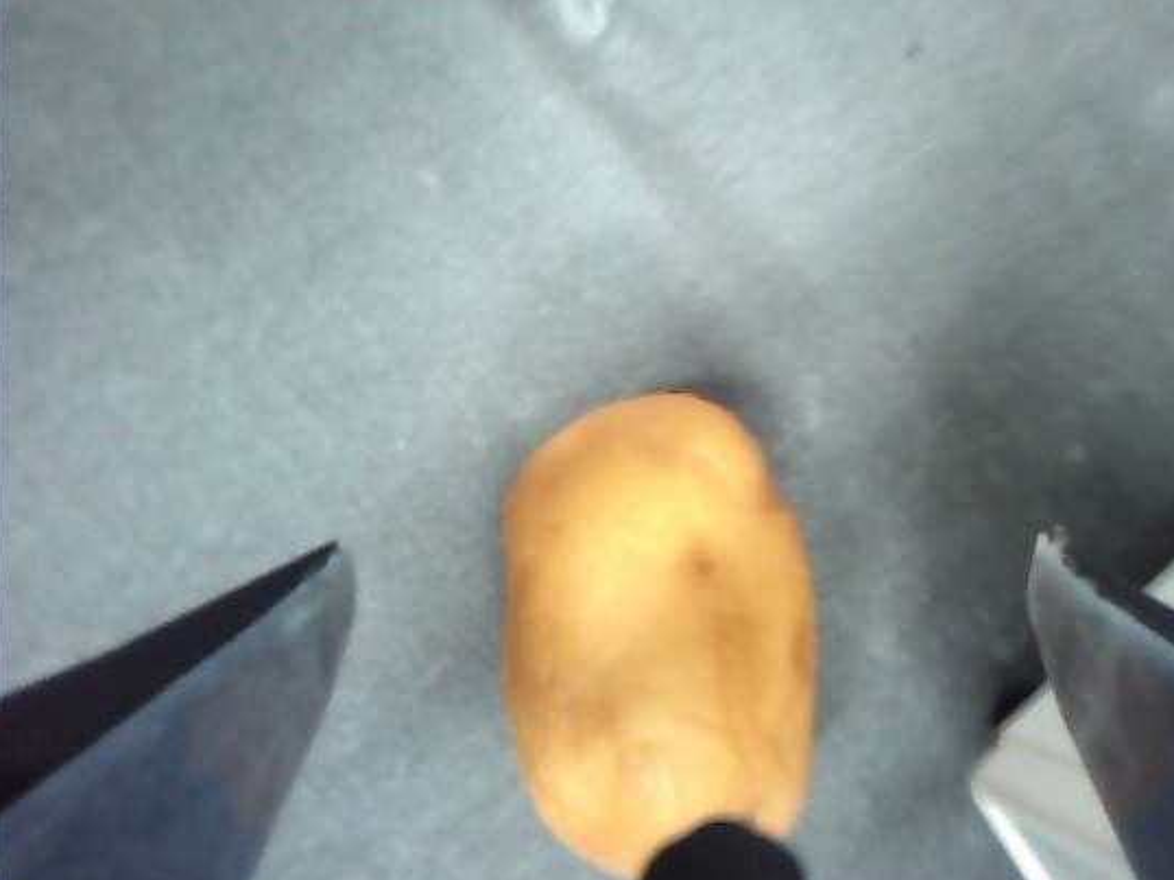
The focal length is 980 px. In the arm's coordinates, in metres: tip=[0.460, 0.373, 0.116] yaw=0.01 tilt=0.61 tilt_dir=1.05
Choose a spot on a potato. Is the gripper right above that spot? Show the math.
Potato: pixel (660, 653)
Where the gripper would land: (632, 556)
Gap right in the image ≈ 0.003 m
Gap up in the image ≈ -0.016 m
Image right, in the arm's axes = (cos(yaw), sin(yaw)) = (cos(0.01), sin(0.01)) = (1.000, 0.010)
Image up, in the arm's axes = (-sin(yaw), cos(yaw)) = (-0.010, 1.000)
Move = gap right · image right + gap up · image up = 0.003 · (1.000, 0.010) + (-0.016) · (-0.010, 1.000) = (0.003, -0.016) m
Target = tip + move = (0.460, 0.373) + (0.003, -0.016) = (0.463, 0.357) m
Distance to move = √(0.003² + (-0.016)²) = 0.016 m
Lined up (within 0.02 m)? 0.016 < 0.02, so yes
